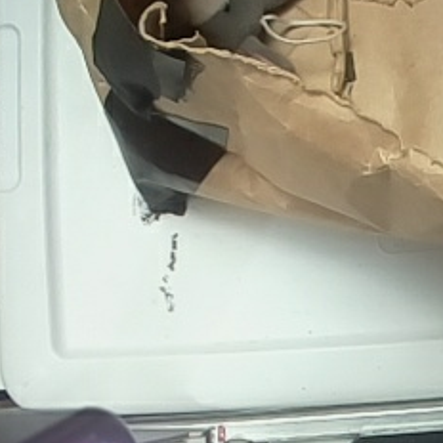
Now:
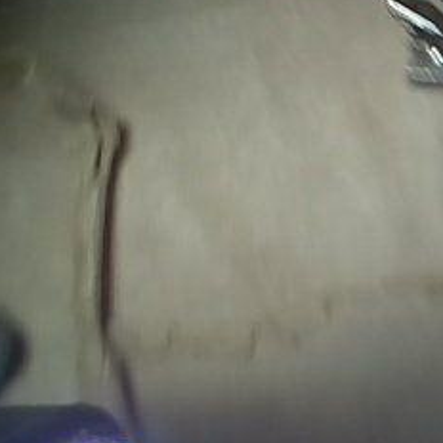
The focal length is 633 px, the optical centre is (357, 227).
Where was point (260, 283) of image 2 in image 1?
out of view
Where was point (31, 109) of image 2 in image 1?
out of view
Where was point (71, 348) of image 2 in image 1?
out of view
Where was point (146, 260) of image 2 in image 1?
out of view
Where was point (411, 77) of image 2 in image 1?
out of view
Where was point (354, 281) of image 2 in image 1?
out of view
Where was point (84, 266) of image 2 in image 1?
out of view
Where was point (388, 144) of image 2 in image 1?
out of view
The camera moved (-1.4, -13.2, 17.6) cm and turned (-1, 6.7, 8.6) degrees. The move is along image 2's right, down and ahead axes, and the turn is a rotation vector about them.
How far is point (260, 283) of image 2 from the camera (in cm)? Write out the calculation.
In image 1: out of view, so can't triangulate
Depth by eye ≈ 12.1 cm
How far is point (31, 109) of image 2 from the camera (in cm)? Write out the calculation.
In image 1: out of view, so can't triangulate
Depth by eye ≈ 11.8 cm
